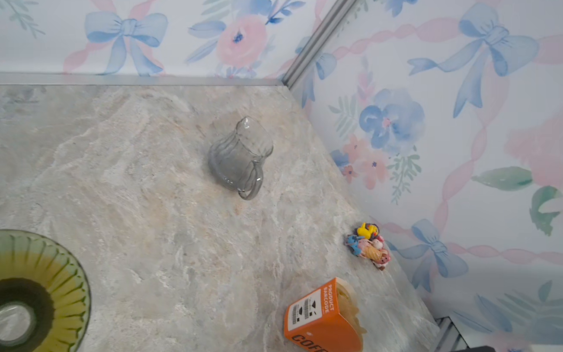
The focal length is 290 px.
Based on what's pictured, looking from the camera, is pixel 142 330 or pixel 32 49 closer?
pixel 142 330

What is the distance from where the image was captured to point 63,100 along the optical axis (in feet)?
1.405

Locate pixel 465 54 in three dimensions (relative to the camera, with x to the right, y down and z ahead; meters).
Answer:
(0.359, -0.220, 0.684)

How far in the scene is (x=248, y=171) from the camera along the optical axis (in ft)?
1.632

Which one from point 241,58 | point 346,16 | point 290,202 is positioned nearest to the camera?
point 290,202

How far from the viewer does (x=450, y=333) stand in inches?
28.82

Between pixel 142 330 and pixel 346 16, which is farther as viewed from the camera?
pixel 346 16

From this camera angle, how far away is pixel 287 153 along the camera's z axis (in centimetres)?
71.6

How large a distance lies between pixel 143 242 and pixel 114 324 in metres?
0.111

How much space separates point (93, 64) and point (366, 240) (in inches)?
24.93

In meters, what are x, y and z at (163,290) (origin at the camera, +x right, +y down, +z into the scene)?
(-0.165, 0.149, 0.370)

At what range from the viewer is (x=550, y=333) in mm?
649

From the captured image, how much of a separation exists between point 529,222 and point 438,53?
36.6cm

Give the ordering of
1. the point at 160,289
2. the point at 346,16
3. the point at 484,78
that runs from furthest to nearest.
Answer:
the point at 346,16 > the point at 484,78 > the point at 160,289

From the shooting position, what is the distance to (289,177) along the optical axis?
672 mm

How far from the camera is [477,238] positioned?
27.78 inches

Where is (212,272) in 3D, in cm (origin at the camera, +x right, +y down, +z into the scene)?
(-10.9, 14.2, 43.1)

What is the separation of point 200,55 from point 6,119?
0.391 meters

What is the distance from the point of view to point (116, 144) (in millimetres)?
445

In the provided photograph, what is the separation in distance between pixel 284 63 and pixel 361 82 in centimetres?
21.5

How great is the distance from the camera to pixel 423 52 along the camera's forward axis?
72.9 centimetres

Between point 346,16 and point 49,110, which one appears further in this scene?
point 346,16

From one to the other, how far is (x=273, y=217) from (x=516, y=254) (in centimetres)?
50.5
